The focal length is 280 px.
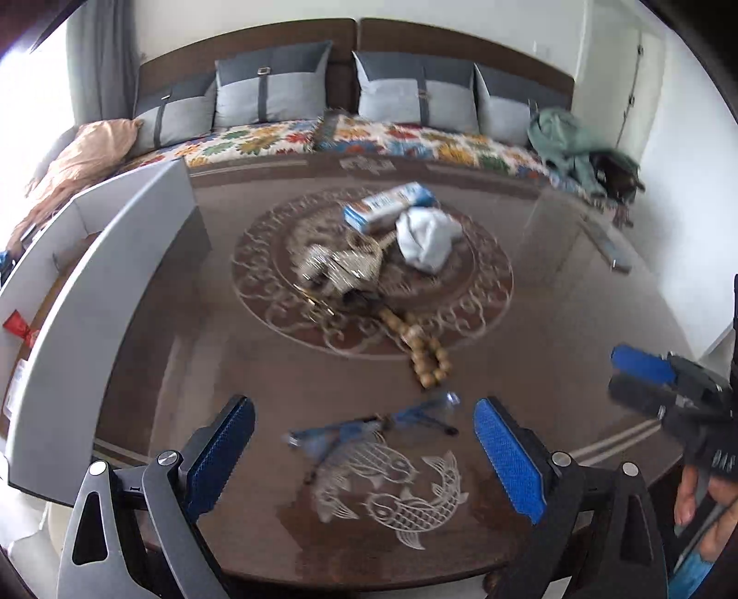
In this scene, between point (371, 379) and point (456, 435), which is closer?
point (456, 435)

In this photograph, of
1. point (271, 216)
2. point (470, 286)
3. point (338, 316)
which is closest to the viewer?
point (338, 316)

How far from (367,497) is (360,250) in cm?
23.8

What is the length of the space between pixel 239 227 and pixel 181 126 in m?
1.177

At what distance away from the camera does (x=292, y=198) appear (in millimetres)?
418

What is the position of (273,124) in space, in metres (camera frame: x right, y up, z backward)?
(-0.391, 0.872, -1.000)

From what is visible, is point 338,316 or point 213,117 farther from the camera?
point 213,117

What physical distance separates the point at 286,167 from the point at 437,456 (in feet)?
1.847

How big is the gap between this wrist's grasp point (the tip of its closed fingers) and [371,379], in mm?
107

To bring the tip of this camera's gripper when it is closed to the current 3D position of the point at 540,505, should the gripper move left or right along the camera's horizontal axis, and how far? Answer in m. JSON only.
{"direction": "right", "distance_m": 0.048}

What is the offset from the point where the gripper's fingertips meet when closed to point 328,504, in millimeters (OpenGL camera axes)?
(-23, -97, -40)

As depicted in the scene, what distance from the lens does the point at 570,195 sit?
56.4 centimetres

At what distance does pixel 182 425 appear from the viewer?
19.6cm

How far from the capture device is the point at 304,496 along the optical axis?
173 mm

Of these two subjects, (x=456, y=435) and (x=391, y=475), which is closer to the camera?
(x=391, y=475)

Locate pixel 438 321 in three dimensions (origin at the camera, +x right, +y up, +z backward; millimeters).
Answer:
(77, -2, -277)

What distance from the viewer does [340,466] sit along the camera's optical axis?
0.189 m

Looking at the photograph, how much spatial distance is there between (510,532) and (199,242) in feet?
1.587

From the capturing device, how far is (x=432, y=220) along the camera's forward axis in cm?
29.1

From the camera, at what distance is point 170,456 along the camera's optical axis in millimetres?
65

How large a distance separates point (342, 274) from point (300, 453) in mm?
149

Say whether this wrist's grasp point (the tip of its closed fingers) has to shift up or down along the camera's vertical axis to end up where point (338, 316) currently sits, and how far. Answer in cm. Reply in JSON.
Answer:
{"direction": "up", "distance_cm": 3.8}

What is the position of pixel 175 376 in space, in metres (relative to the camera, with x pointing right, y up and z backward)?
(-0.176, -0.053, -0.224)

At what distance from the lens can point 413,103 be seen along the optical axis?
3.143 ft

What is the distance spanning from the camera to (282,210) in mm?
395

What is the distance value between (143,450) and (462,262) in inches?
15.88

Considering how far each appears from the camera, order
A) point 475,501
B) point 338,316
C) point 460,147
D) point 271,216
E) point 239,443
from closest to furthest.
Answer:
1. point 239,443
2. point 475,501
3. point 338,316
4. point 271,216
5. point 460,147
